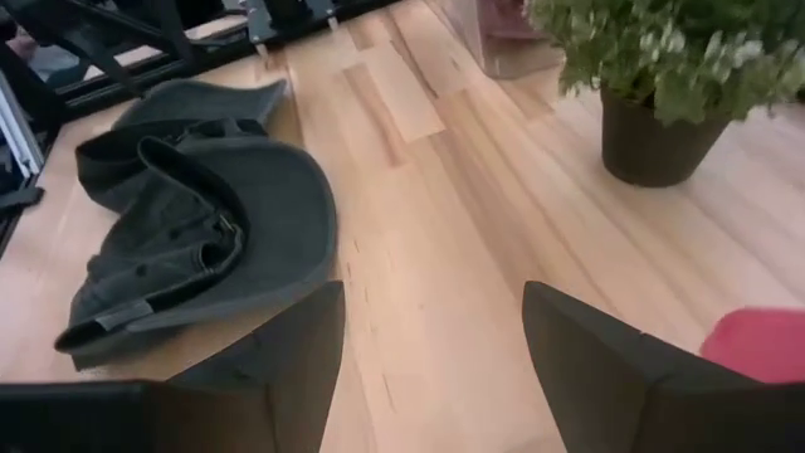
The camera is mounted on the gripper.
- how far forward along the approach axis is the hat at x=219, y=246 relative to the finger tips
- 21.0 cm.
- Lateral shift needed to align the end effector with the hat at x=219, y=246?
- Left 15.8 cm.
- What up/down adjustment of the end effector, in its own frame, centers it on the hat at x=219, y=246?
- Down 7.4 cm.
